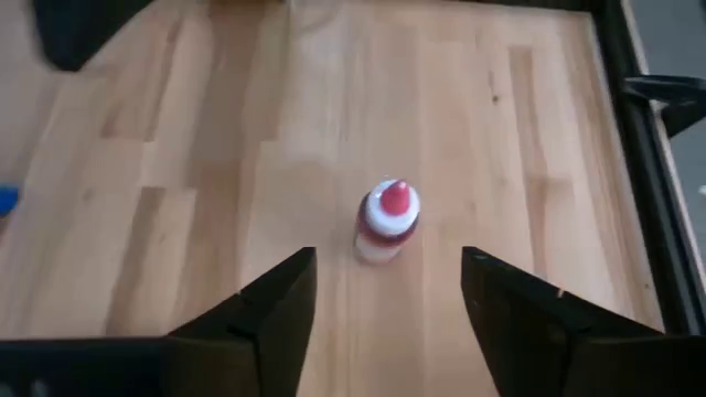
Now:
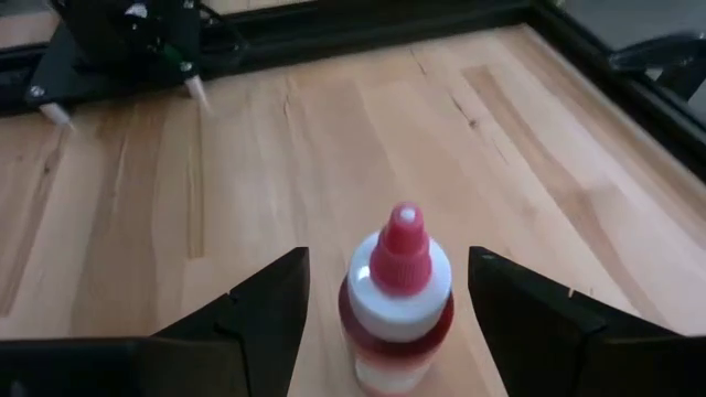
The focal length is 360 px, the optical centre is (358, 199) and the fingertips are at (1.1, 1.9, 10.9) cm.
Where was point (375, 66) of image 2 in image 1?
[440, 17]
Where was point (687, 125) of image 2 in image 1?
[647, 157]
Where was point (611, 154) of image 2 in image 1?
[584, 157]
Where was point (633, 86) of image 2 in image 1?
[631, 110]
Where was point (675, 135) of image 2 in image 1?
[636, 159]
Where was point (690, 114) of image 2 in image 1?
[658, 149]
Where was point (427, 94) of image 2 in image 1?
[471, 60]
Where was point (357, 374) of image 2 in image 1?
[356, 245]
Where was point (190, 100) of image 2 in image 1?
[283, 5]
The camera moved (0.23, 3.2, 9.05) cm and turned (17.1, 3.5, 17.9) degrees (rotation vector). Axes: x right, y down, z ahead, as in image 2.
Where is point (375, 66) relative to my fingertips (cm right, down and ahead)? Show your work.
Same point in image 1: (440, 17)
Lens distortion: small
Corrected for the turn = (440, 17) rotated by (-17.1, -3.5, -17.9) degrees = (373, 126)
Disparity in y = 126 − 66 = 60 px
Pixels from centre = 126 − 199 = -73 px
Depth = (focal length × move down − pixels from centre × move ahead) / disparity = (360 × 3.2 − (-73) × 9.05) / 60 = (1152 − (-660.65)) / 60 = 1812.65 / 60 = 30.2 cm
Right of the camera = (x − centre x) × depth / focal length = (375 − 358) × 30.2 / 360 = 1.4 cm
Down from the camera = (y − centre y) × depth / focal length = (66 − 199) × 30.2 / 360 = -11.2 cm
Offset = (right, down, depth) − fingertips = (1.4, -11.2, 30.2) − (1.1, 1.9, 10.9) = (0.3, -13.1, 19.3) cm
Between the fingers? no
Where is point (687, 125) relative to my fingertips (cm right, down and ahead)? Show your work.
Same point in image 1: (647, 157)
Lens distortion: small
Corrected for the turn = (647, 157) rotated by (-17.1, -3.5, -17.9) degrees = (598, 184)
Disparity in x = 598 − 687 = -89 px
Pixels from centre = 598 − 358 = 240 px
Depth = (focal length × move right − pixels from centre × move ahead) / disparity = (360 × 0.23 − 240 × 9.05) / (-89) = (82.8 − 2172) / (-89) = -2089.2 / (-89) = 23.5 cm
Right of the camera ≈ 21.8 cm
Down from the camera ≈ -4.9 cm
Offset = (right, down, depth) − fingertips = (21.8, -4.9, 23.5) − (1.1, 1.9, 10.9) = (20.7, -6.8, 12.6) cm
Between the fingers? no
